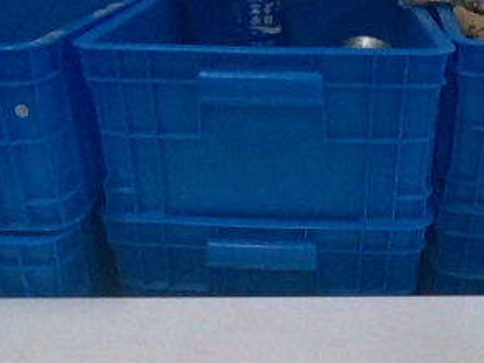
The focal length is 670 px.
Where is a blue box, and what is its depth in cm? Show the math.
Location: (307, 130)
Opposite edges: (94, 99), (436, 102)
Span in pixels = √((436 - 94)² + (102 - 99)²) = 342 px
Actual span ≈ 29.1 cm
Distance = focal length × actual span / span in pixels = 670 × 29.1 / 342 = 57.0 cm
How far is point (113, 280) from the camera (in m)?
0.70
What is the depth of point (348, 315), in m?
0.58
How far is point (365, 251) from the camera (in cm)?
63.6
